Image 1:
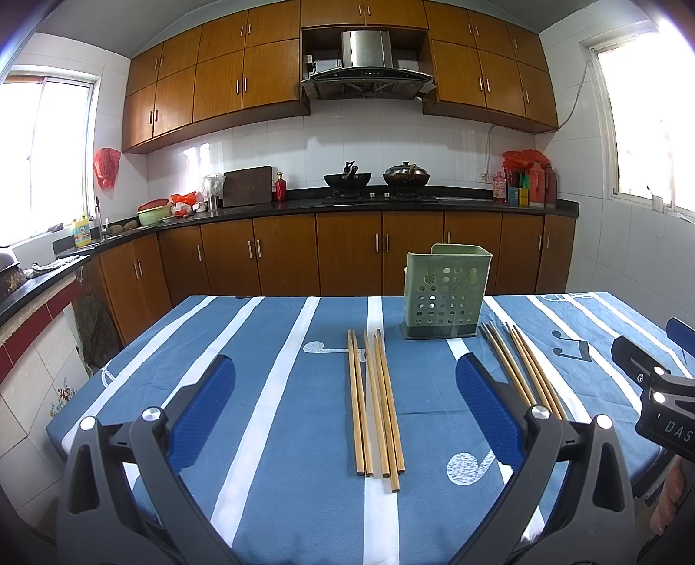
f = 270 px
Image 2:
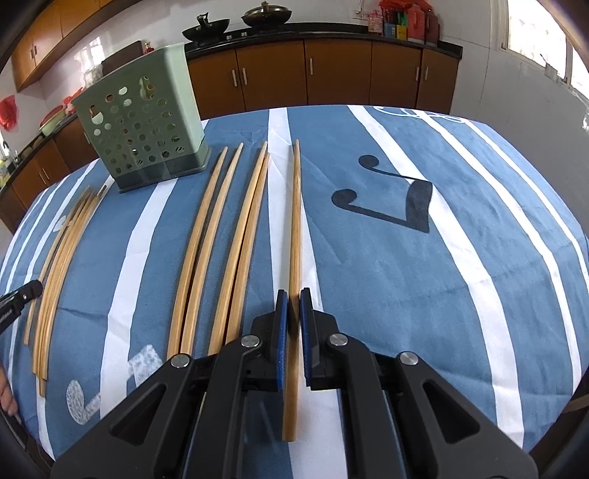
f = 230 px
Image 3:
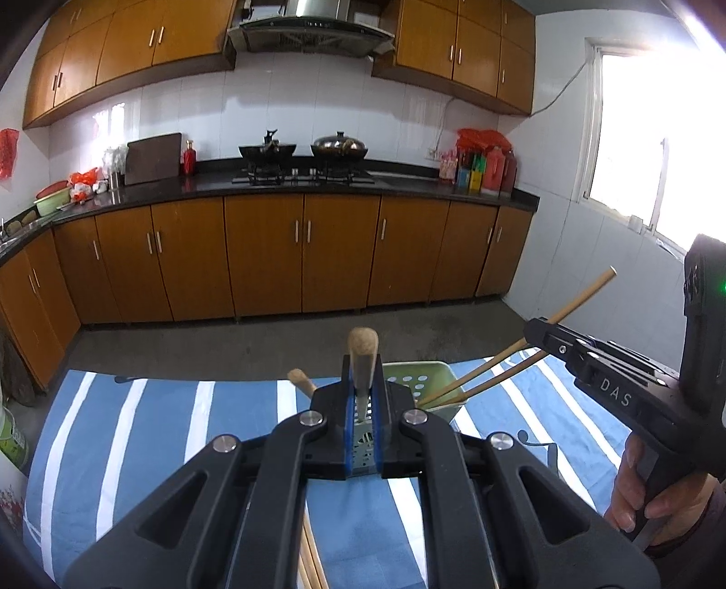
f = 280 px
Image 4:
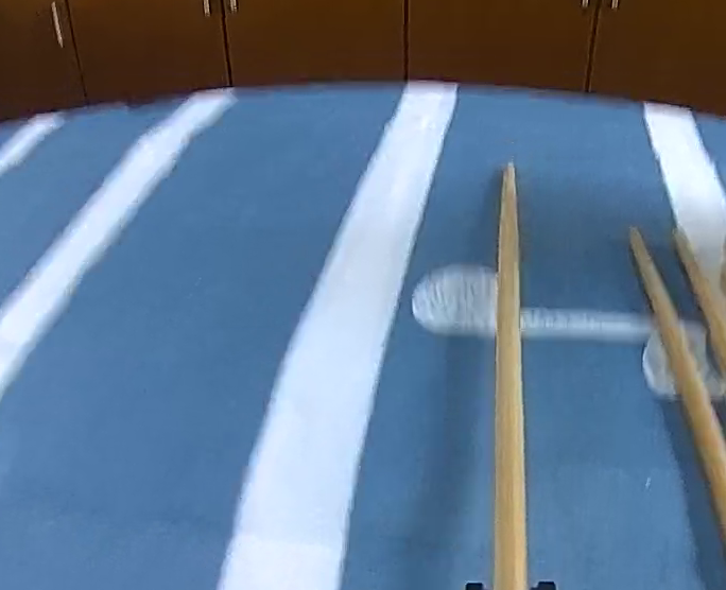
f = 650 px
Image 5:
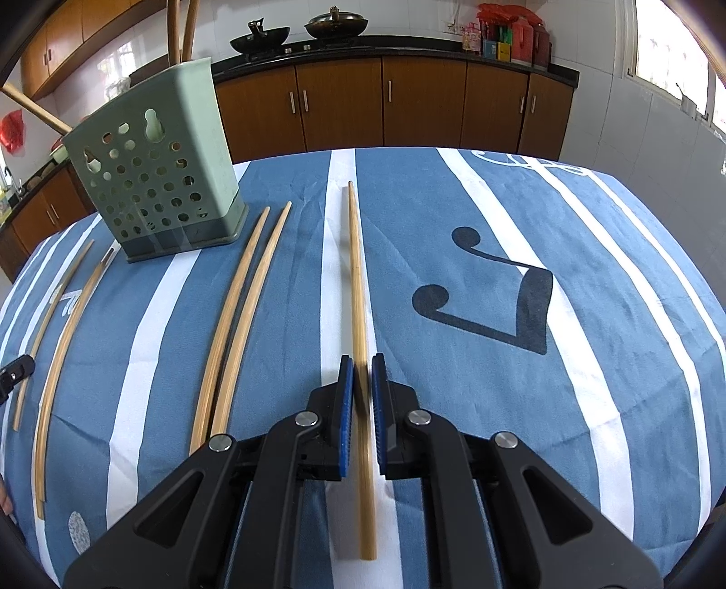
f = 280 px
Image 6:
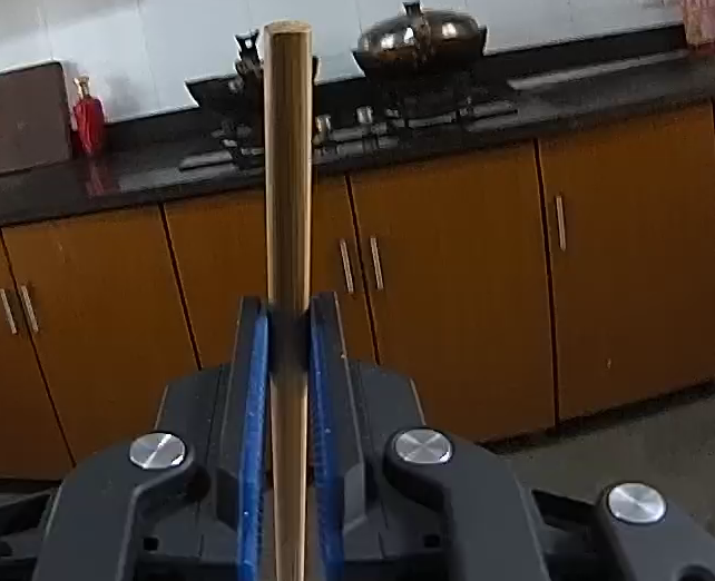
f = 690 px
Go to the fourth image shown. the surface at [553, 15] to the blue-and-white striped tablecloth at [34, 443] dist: 4 feet
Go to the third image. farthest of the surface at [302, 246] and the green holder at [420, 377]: the surface at [302, 246]
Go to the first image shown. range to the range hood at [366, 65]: 5 feet
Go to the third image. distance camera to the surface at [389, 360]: 5 feet
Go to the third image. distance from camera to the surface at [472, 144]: 6 feet
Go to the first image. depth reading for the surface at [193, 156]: 6 feet
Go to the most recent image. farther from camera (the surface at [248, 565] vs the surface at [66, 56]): the surface at [66, 56]
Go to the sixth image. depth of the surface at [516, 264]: 5 feet
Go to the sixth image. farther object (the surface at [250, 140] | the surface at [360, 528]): the surface at [250, 140]
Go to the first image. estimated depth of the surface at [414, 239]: 5 feet
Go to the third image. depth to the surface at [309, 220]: 4 feet
